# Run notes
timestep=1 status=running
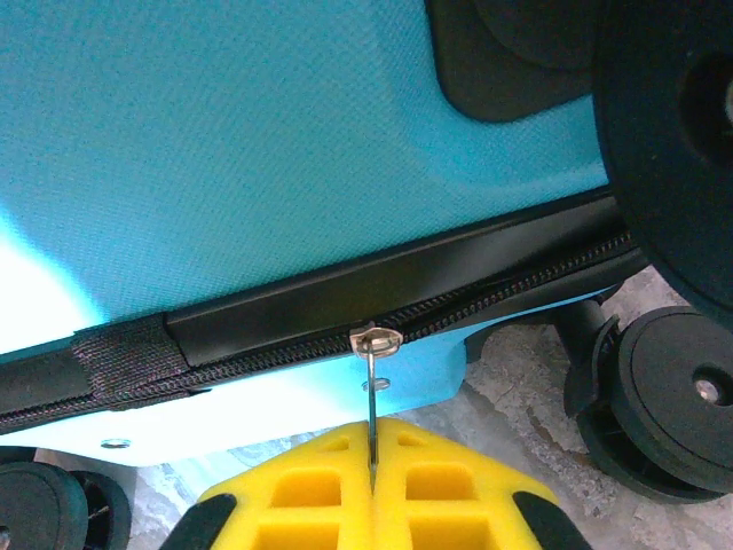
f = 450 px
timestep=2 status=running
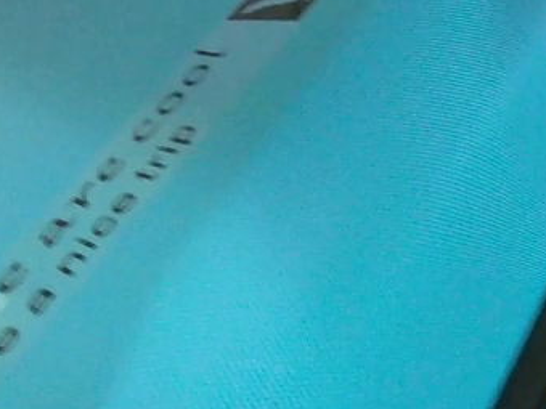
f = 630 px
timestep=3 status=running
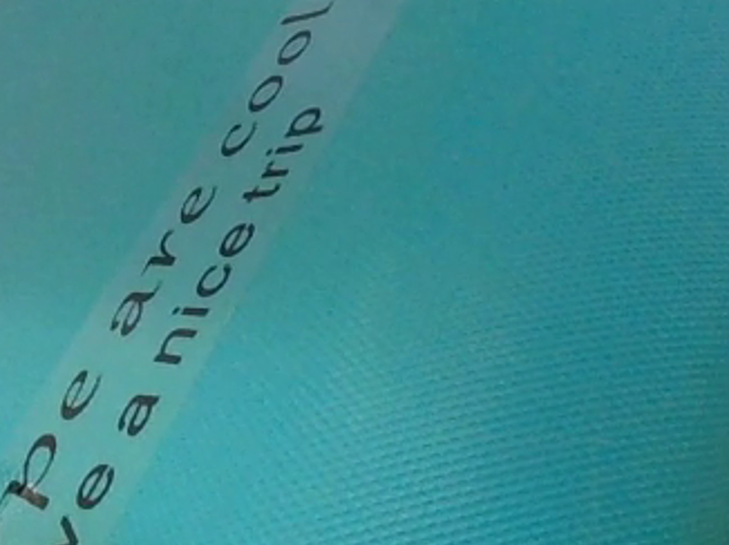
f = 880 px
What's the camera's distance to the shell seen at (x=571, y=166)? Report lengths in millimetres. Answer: 100 millimetres
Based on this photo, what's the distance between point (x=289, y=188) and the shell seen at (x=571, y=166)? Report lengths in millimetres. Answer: 37 millimetres
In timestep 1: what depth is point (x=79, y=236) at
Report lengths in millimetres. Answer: 79 millimetres
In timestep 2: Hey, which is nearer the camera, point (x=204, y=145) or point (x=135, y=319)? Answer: Point (x=135, y=319)
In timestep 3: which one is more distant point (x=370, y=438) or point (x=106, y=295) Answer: Point (x=106, y=295)
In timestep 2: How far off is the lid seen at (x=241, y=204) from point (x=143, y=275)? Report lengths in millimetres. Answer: 22 millimetres
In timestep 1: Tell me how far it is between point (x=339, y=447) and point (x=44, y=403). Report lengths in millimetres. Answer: 83 millimetres
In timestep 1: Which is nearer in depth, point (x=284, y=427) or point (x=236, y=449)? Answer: Point (x=284, y=427)
